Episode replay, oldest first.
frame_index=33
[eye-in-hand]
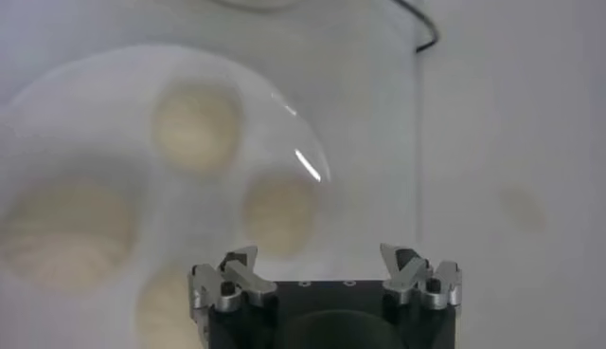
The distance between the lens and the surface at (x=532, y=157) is 359 millimetres.
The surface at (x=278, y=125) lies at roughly 342 millimetres from the camera.
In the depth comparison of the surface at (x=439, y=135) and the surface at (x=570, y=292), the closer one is the surface at (x=570, y=292).
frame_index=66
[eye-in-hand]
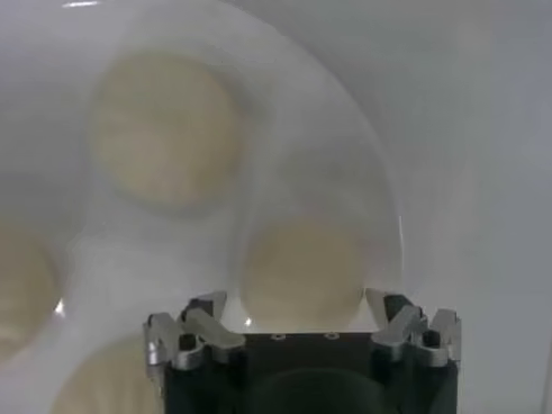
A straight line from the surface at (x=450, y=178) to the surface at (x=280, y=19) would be 166 millimetres long.
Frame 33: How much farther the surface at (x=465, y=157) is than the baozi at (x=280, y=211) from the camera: 82 millimetres.
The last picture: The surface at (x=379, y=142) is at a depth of 259 millimetres.
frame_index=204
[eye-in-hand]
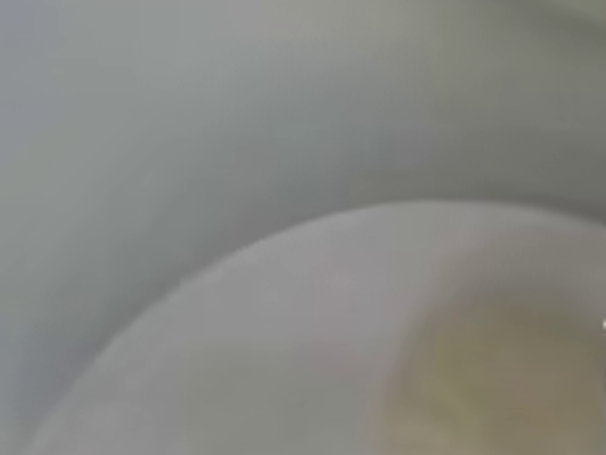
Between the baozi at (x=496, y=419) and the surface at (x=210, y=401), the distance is 96 millimetres.
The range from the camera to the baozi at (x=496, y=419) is 290 millimetres.
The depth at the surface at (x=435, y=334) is 289 millimetres.
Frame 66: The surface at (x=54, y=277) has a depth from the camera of 206 millimetres.
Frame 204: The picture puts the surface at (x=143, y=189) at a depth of 308 millimetres.
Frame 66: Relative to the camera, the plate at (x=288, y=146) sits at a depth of 231 millimetres.
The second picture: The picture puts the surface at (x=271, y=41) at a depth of 215 millimetres.
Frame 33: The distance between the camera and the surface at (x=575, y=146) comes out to 326 millimetres.
